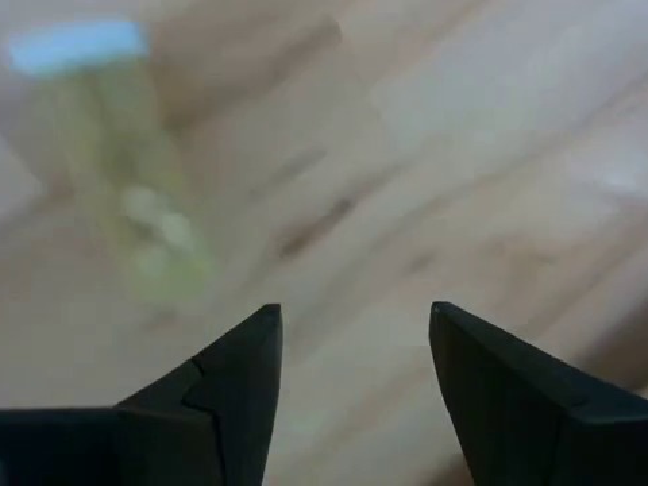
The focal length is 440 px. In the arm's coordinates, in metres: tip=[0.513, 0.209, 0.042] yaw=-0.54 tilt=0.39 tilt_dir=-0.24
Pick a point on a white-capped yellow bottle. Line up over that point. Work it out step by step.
White-capped yellow bottle: at (83, 56)
Going straight down, the gripper lands at: (305, 280)
Gap right in the picture: about -0.058 m
Gap up in the picture: about 0.066 m
Picture right, in the arm's axes = (cos(yaw), sin(yaw)) = (cos(-0.54), sin(-0.54)) = (0.858, -0.514)
Picture up, in the arm's axes = (-sin(yaw), cos(yaw)) = (0.514, 0.858)
Move = gap right * picture right + gap up * picture up = -0.058 * (0.858, -0.514) + 0.066 * (0.514, 0.858) = (-0.016, 0.086) m
New position = tip + move = (0.513, 0.209) + (-0.016, 0.086) = (0.497, 0.295) m
Distance to move = sqrt((-0.016)^2 + 0.086^2) = 0.087 m
Already lined up (within 0.02 m)? 0.087 >= 0.02, so no
